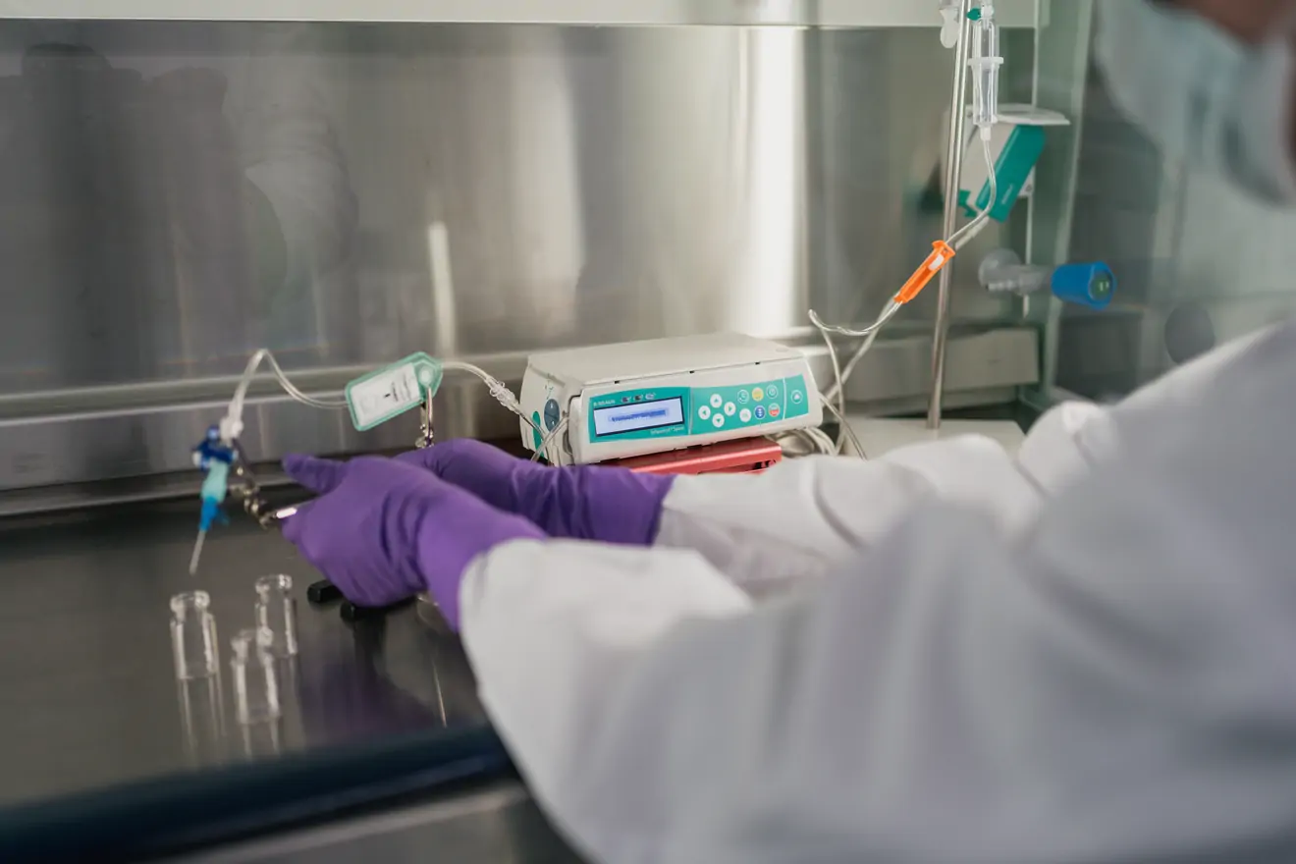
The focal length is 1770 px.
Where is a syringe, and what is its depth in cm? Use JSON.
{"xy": [211, 487], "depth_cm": 104.1}
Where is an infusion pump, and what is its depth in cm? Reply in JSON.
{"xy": [664, 396], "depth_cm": 124.5}
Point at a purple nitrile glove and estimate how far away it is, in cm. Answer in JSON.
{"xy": [555, 493], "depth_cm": 110.1}
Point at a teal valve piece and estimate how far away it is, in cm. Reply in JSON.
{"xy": [1052, 279], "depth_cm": 144.8}
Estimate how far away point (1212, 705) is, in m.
0.765
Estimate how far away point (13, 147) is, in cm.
125.4
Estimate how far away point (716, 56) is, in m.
1.411
